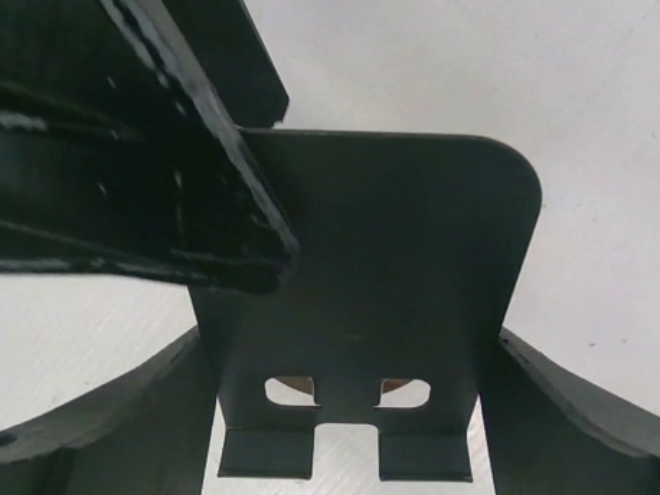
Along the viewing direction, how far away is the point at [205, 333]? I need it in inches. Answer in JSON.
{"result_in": 5.1}

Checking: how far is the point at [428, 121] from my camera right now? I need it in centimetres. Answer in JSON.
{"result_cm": 30.8}

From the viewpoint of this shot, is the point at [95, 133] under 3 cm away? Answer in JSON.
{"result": false}

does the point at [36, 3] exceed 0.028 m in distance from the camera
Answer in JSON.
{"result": true}

